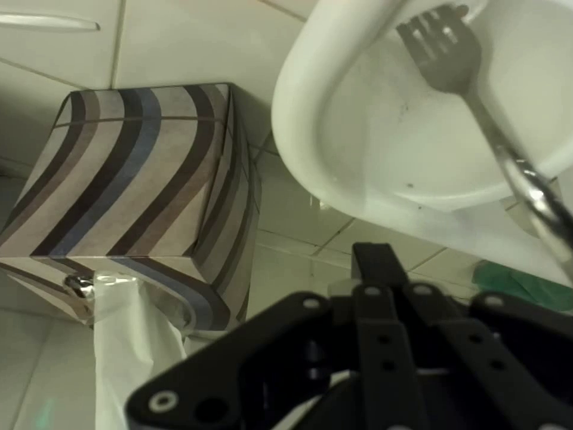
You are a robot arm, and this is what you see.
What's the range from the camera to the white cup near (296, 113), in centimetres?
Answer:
~15.4 cm
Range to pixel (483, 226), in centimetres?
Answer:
~21.2 cm
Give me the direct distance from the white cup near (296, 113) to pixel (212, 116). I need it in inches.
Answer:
~5.0 in
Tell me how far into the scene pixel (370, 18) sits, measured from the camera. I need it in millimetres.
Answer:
~120 mm
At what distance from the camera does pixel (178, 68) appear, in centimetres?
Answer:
~28.1 cm
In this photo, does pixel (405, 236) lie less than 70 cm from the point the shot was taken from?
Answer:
Yes
